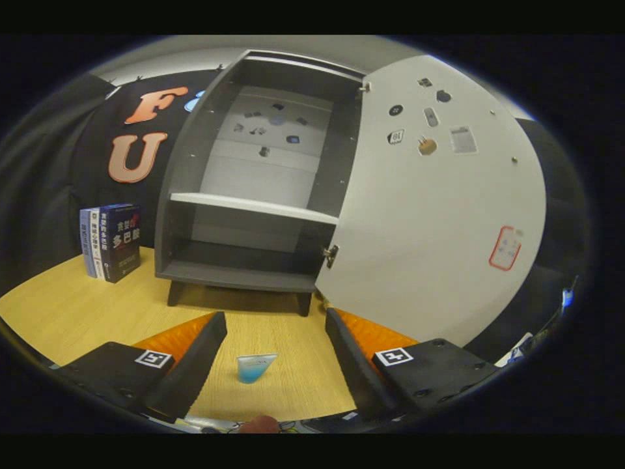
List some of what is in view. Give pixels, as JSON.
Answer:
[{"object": "wooden table", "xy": [69, 312]}, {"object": "grey cabinet", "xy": [252, 195]}]

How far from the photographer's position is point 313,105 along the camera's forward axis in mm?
715

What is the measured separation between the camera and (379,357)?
0.08 metres

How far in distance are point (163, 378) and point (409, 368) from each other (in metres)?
0.10

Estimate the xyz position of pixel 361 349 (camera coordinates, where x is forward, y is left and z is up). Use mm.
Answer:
(92, -28, -66)

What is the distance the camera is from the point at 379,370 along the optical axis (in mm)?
71

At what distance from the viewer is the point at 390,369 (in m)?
0.07

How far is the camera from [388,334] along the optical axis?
0.11 m

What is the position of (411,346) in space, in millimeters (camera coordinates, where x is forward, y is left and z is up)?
(81, -50, -59)

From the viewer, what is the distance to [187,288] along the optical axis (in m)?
0.54

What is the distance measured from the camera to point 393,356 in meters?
0.07

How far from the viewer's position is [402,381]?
0.06 metres
